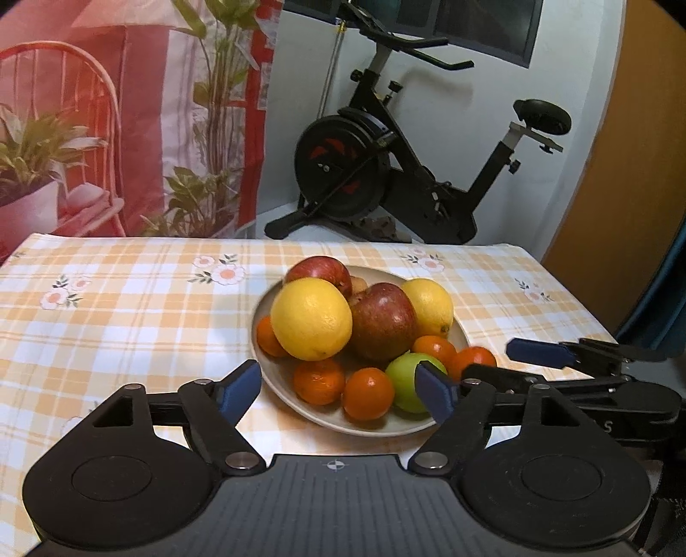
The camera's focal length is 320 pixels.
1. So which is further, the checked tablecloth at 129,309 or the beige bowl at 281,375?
checked tablecloth
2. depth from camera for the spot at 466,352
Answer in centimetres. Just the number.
23.5
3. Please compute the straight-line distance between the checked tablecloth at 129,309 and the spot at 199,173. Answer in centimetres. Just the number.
55.7
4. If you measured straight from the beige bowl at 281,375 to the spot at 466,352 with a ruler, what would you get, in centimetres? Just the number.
14.5
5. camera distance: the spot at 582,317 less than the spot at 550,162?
yes
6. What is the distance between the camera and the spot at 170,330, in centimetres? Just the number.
26.6
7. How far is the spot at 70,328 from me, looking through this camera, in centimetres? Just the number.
23.4
